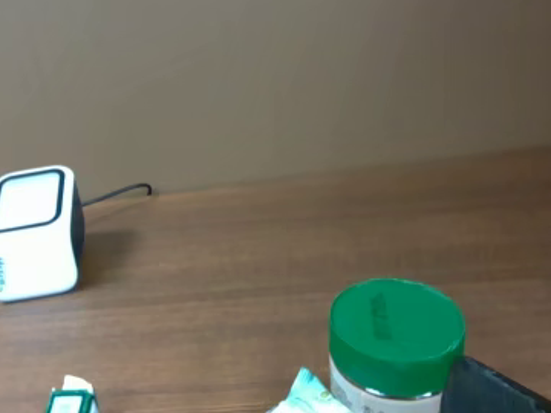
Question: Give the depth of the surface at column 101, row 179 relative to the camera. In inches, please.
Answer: About 24.3 inches

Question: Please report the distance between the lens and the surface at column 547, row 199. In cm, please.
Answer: About 53.1 centimeters

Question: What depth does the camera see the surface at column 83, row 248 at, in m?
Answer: About 0.520 meters

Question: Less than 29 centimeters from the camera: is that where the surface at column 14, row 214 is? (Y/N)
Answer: N

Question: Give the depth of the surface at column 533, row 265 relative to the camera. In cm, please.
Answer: About 43.7 centimeters

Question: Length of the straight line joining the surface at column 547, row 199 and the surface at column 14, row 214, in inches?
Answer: About 20.5 inches

